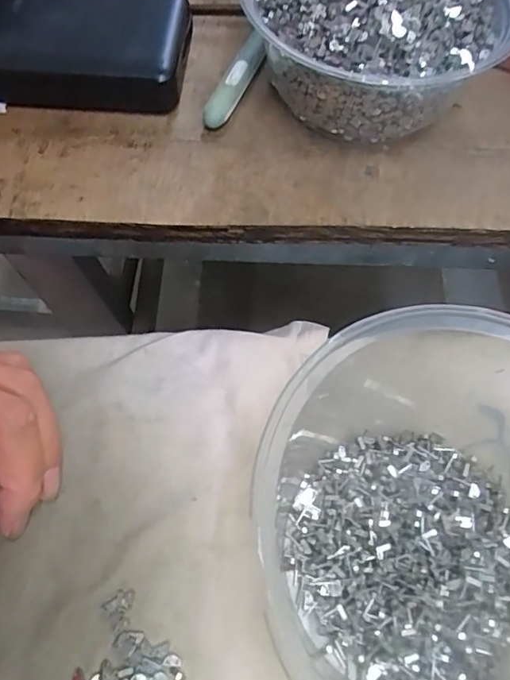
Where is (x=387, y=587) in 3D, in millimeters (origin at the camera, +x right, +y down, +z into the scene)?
(51, 95, 212)

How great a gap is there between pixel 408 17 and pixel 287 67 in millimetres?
59

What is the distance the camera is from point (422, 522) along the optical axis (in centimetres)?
22.0

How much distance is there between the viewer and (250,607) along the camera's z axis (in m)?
0.21

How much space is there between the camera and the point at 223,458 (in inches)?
9.17

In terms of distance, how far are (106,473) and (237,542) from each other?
0.06 m

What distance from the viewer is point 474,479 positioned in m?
0.23

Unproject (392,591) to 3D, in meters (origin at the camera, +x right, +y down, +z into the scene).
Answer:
(0.053, 0.097, 0.212)

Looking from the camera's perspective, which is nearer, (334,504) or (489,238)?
(334,504)

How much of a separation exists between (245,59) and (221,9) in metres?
0.05

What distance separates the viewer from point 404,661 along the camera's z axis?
0.20 metres

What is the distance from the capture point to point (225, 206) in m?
0.27

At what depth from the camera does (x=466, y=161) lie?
281 mm

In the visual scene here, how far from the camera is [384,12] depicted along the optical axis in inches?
9.46

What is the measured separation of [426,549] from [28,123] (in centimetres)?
28.3

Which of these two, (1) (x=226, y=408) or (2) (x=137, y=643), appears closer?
(2) (x=137, y=643)

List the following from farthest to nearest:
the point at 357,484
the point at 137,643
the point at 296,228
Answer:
1. the point at 296,228
2. the point at 357,484
3. the point at 137,643

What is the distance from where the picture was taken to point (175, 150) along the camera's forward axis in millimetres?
280

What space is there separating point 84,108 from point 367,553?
262 millimetres

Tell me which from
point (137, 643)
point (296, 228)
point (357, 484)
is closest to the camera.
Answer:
point (137, 643)

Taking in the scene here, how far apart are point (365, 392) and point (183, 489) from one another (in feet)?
0.31

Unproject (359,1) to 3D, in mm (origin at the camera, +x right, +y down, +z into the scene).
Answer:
(48, -157, 245)

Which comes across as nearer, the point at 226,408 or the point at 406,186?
the point at 226,408
